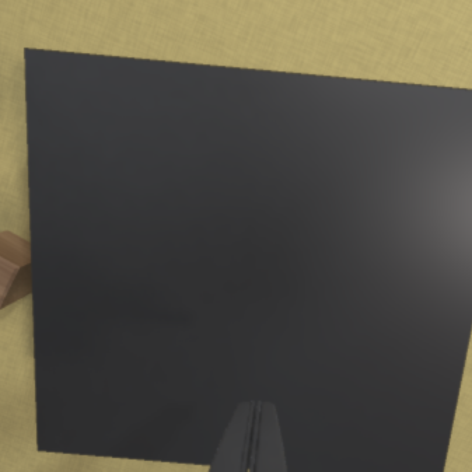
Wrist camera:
Prompt: Is it a move to the right to line the TCP up with the spot at <432, 384>? Reply YES or NO.
Response: YES

Prompt: Estimate the camera's range to the box at <254, 257>. Round it. Tell me briefly.
Response: 0.16 m or so.

Prompt: Along the gripper's forward direction, how far do the fingertips have left to the spot at <432, 384>? Round it. Tell me briefly.
Response: Roughly 0.05 m ahead of the tips.

Prompt: Tell me if the tool tip is pointed at the box at <254, 257> with no more than 0.02 m of miss. Reply YES or NO.
Response: NO

